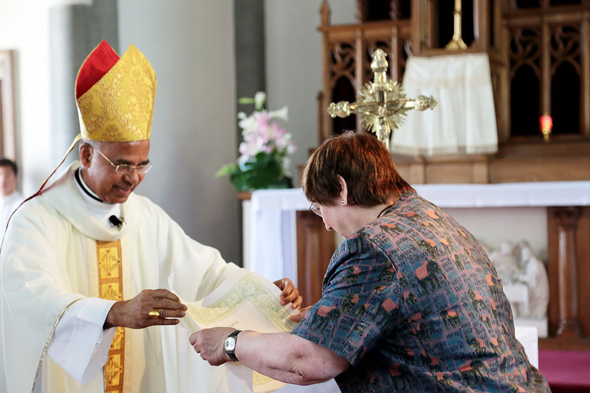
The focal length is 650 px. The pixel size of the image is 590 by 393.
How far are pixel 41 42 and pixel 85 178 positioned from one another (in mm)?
3942

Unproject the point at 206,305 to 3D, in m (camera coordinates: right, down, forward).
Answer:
(-0.33, 0.41, 2.44)

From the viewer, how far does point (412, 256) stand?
1746 millimetres

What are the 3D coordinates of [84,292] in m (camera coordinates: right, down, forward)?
(-0.90, 0.41, 2.80)

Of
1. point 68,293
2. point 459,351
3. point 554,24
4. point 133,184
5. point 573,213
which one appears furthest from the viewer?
point 554,24

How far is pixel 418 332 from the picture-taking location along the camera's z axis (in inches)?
68.3

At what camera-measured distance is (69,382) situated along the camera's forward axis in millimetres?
2611

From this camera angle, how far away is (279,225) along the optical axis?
18.0 feet

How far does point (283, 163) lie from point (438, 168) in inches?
59.0

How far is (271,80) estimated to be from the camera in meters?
7.95

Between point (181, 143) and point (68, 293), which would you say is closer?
point (68, 293)

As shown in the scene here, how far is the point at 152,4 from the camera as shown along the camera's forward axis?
6.72 m

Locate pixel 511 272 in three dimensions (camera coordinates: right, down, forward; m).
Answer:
(1.65, 0.58, 5.00)

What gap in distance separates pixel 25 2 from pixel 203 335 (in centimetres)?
514

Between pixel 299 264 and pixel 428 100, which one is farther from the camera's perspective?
pixel 299 264

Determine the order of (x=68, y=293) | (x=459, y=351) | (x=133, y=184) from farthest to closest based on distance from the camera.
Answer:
1. (x=133, y=184)
2. (x=68, y=293)
3. (x=459, y=351)

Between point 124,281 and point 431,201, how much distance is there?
274 centimetres

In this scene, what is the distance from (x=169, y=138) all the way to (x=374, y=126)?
4.20 metres

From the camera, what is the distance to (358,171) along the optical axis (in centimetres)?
192

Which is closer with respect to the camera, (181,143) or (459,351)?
(459,351)

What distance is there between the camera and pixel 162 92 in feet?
22.6

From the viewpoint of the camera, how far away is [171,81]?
6.90 m

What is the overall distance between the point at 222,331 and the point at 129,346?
3.26ft
